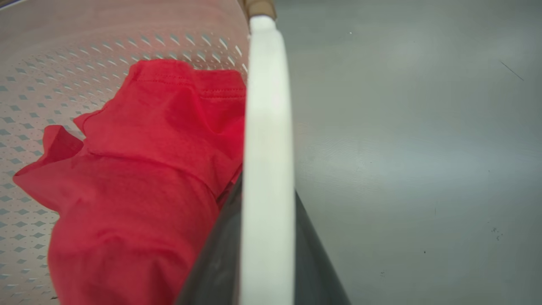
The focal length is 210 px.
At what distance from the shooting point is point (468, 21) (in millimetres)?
275

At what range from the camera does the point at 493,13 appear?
275 millimetres

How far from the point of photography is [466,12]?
278 millimetres

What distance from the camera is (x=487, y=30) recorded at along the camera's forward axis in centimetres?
27.1
